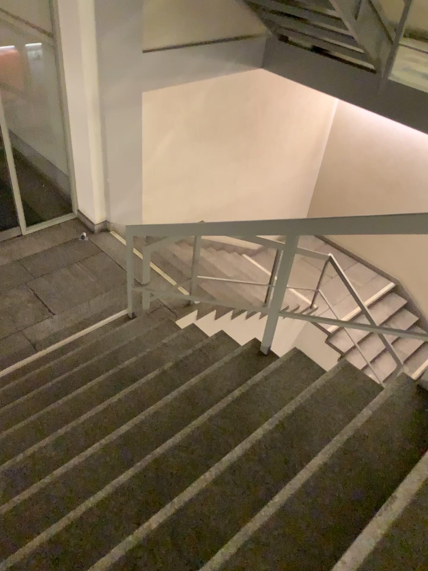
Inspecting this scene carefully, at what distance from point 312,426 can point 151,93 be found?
382 cm

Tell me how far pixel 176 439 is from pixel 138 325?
67.8 inches

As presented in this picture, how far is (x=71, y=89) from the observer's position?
14.2ft

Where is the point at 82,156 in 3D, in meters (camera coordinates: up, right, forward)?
(1.24, -1.31, 4.73)

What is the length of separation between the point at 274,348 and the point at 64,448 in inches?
48.2

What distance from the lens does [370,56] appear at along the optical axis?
4328 mm

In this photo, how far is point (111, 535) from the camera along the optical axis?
1.80 m

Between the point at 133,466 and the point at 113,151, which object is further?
the point at 113,151

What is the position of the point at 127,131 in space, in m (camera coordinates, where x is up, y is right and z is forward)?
(1.48, -0.86, 4.73)

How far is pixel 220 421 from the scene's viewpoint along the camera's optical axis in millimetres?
2311

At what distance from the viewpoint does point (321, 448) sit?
6.33 feet

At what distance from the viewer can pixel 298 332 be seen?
2.63 meters

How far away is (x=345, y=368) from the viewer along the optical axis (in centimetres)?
240

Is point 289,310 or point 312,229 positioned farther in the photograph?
point 289,310

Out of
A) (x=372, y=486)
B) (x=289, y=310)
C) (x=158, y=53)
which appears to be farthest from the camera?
(x=158, y=53)

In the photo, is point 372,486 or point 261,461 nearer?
point 372,486

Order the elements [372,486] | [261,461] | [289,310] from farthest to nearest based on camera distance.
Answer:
[289,310]
[261,461]
[372,486]

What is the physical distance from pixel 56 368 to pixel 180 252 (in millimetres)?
1596

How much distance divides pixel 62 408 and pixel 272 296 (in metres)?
1.42

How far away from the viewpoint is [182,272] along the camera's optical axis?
434 centimetres

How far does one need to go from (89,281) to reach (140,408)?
2.29m

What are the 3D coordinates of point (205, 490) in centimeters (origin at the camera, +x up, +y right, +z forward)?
(-83, -3, 184)

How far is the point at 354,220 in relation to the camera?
2.09m
